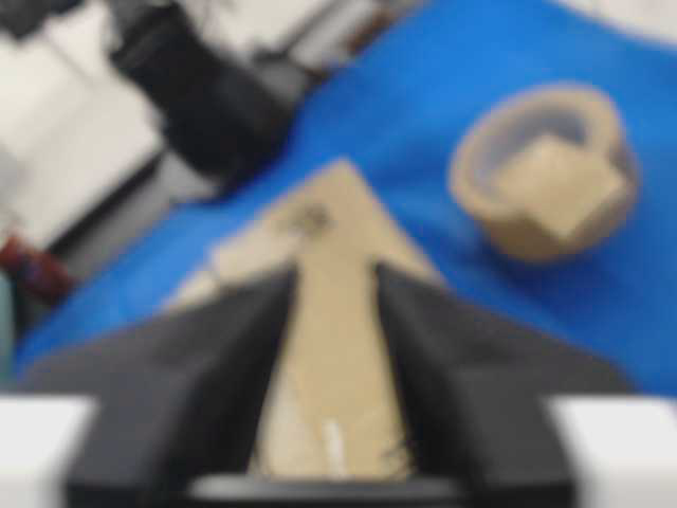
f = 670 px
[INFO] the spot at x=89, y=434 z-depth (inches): 2.4
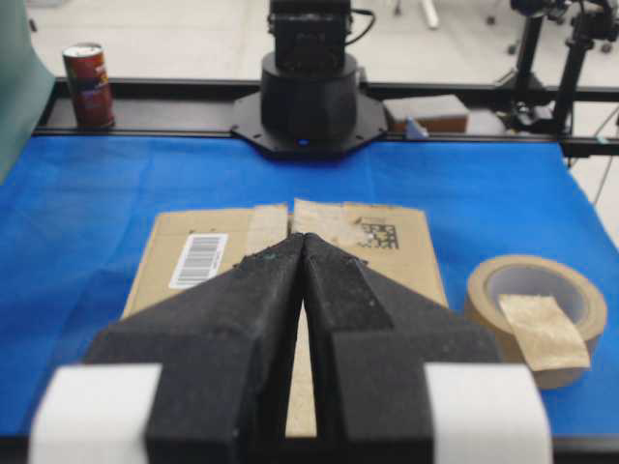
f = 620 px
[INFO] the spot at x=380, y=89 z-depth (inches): 28.2
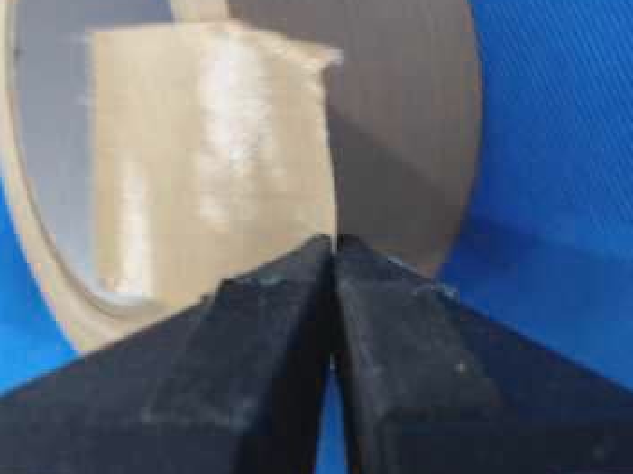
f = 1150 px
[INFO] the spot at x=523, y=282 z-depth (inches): 7.4
